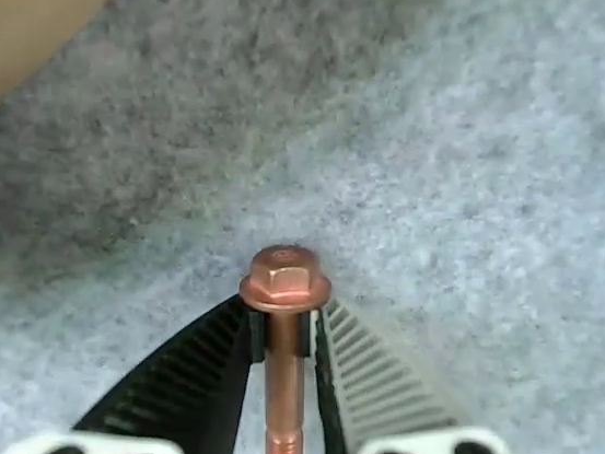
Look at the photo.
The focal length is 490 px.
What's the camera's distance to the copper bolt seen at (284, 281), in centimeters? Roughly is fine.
11 cm
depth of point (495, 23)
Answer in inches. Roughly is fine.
4 in
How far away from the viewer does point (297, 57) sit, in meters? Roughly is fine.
0.09 m
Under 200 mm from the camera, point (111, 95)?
yes
